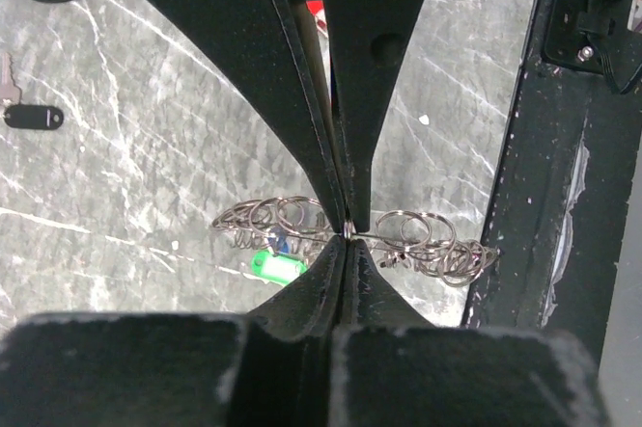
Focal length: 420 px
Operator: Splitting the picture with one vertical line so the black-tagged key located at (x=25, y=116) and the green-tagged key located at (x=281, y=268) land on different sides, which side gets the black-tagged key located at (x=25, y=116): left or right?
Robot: left
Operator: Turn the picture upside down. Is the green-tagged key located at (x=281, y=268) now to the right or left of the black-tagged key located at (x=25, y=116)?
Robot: left
